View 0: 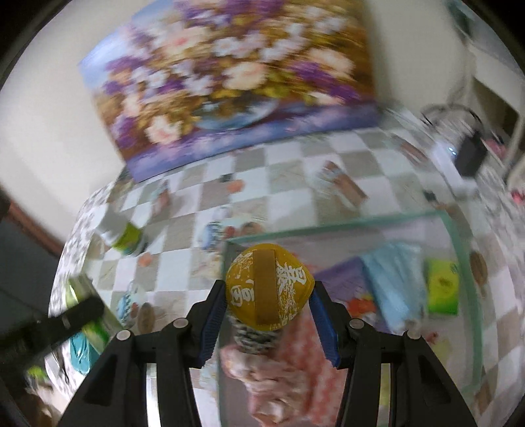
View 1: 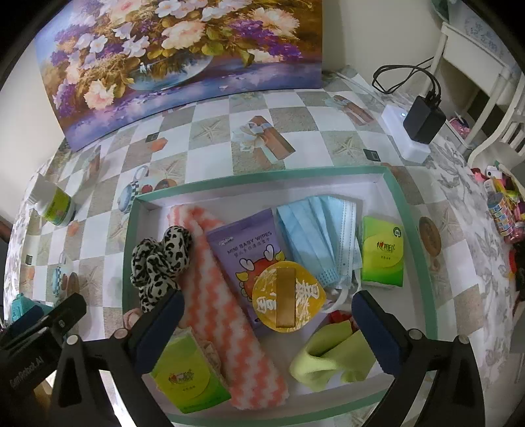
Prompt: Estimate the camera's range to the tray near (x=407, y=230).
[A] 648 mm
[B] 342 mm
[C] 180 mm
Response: C

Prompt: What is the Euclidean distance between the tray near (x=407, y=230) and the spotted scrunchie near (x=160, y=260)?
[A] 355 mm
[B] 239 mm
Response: B

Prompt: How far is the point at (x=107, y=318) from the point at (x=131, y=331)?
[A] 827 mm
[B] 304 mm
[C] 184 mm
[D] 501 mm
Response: C

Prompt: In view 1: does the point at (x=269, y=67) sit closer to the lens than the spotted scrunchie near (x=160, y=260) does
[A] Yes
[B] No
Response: B

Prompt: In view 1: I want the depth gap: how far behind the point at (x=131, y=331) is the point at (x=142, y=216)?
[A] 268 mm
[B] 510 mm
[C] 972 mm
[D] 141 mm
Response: D

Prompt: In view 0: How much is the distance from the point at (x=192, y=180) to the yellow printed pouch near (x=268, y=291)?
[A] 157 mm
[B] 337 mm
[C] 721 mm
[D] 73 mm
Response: B

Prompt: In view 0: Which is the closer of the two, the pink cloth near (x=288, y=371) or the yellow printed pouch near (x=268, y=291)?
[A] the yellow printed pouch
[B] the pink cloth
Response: A

